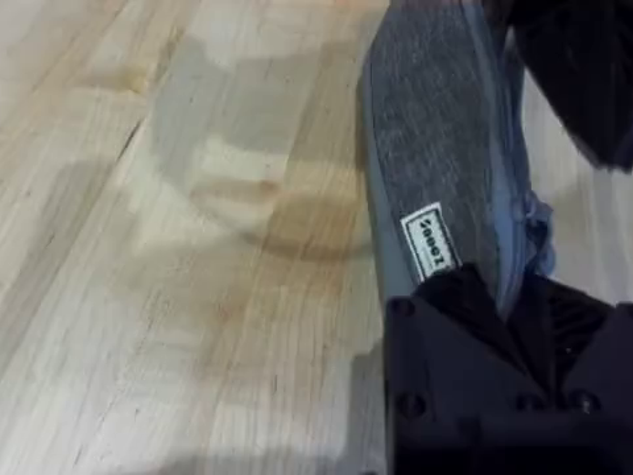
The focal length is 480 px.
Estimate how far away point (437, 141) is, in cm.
22.3
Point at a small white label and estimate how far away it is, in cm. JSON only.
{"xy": [426, 231], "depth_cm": 21.9}
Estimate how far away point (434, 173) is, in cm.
22.3
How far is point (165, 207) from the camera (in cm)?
25.8
